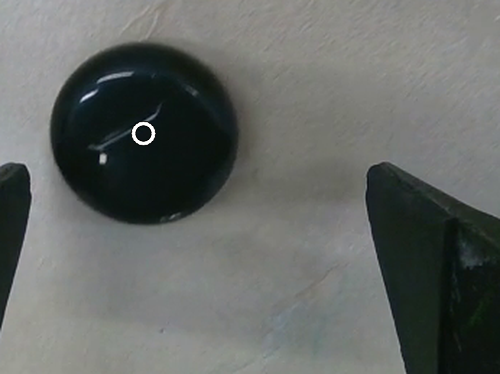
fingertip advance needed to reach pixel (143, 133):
6 millimetres
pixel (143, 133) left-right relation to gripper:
Left
